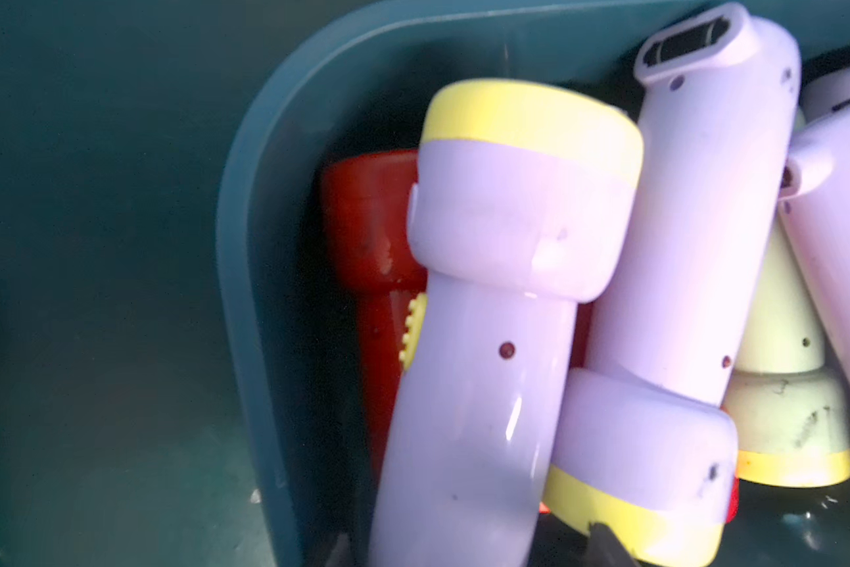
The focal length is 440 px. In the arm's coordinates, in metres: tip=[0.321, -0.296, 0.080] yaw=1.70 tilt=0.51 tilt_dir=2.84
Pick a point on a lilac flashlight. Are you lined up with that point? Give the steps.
Lilac flashlight: pixel (478, 336)
Where the gripper would land: (468, 517)
Offset right in the image ≈ 0.000 m
Offset up in the image ≈ 0.037 m
Image right, in the arm's axes = (cos(yaw), sin(yaw)) = (cos(1.70), sin(1.70)) = (-0.129, 0.992)
Image up, in the arm's axes = (-sin(yaw), cos(yaw)) = (-0.992, -0.129)
Move = offset right × image right + offset up × image up = 0.000 × (-0.129, 0.992) + 0.037 × (-0.992, -0.129) = (-0.037, -0.005) m
Goal = tip + move = (0.321, -0.296) + (-0.037, -0.005) = (0.284, -0.301) m
Length of the move = √((-0.037)² + (-0.005)²) = 0.037 m
Lined up (within 0.02 m)? 0.037 ≥ 0.02, so no
